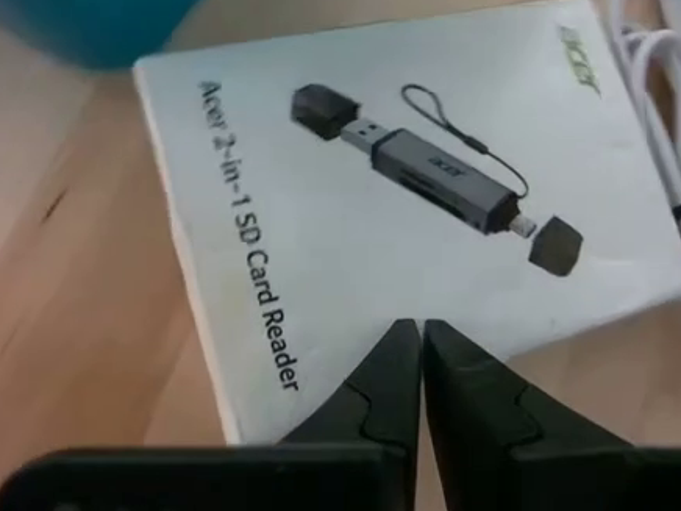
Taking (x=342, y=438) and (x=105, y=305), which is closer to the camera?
(x=342, y=438)

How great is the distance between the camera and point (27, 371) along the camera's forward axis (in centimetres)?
10.8

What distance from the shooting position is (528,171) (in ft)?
0.39

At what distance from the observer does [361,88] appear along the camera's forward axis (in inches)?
4.66

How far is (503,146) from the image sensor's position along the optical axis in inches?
4.71

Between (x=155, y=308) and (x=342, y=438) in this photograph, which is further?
(x=155, y=308)

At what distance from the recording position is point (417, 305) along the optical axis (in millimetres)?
112

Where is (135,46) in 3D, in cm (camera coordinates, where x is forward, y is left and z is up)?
(11.9, 4.7, 4.8)

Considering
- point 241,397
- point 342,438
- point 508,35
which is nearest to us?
point 342,438

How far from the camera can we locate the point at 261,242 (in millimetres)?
110

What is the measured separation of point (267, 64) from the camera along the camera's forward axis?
0.385 feet

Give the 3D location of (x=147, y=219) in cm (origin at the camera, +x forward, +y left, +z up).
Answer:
(11.6, 4.3, 0.8)

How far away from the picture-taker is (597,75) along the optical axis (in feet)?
0.42

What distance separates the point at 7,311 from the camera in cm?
10.9

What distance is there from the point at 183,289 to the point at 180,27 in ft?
0.21

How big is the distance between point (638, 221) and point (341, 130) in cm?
7.6

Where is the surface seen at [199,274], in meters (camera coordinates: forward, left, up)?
(0.108, 0.029, -0.004)

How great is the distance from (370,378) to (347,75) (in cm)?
7.5

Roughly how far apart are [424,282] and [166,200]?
0.200 ft

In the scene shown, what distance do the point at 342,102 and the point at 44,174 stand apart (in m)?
0.07

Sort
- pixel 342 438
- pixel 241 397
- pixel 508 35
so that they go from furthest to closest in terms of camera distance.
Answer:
pixel 508 35
pixel 241 397
pixel 342 438

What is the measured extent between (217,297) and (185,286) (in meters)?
0.01
